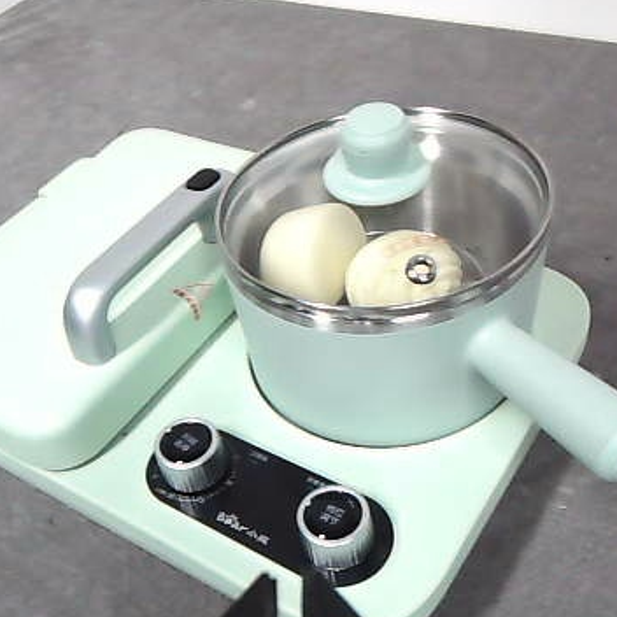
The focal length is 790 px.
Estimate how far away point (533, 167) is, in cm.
36.6
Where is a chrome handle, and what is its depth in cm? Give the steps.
Location: (191, 202)
Edges: (70, 345), (223, 171)
Size in pixels = sqrt((223 - 70)^2 + (345 - 171)^2) = 232 px
Physical size ≈ 12.9 cm
Depth = focal length * physical size / size in pixels = 790 * 12.9 / 232 = 43.9 cm
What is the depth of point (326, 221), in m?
0.390
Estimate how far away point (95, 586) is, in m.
0.423
